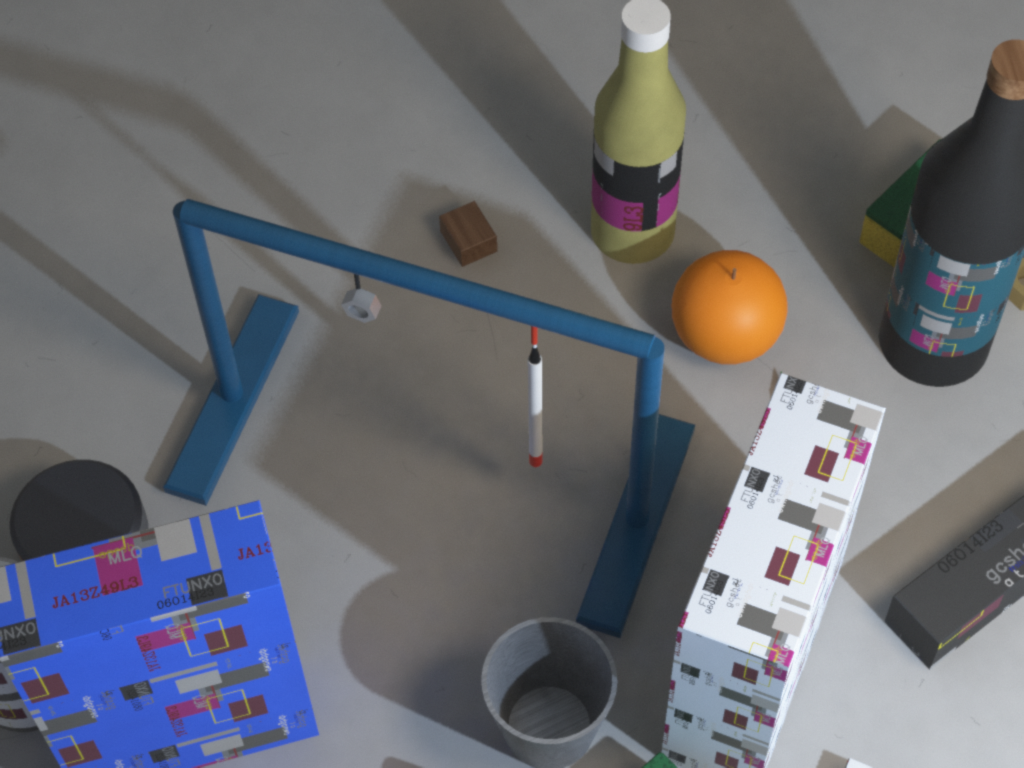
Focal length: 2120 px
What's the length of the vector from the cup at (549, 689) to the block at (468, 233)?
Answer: ~34 cm
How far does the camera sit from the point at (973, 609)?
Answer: ~131 cm
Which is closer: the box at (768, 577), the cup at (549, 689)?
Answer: the box
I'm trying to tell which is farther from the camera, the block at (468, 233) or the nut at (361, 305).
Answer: the block
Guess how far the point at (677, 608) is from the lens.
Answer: ~136 cm
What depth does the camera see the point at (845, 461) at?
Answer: ~118 cm
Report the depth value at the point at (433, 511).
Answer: ~139 cm
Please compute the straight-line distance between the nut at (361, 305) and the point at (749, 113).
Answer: ~43 cm
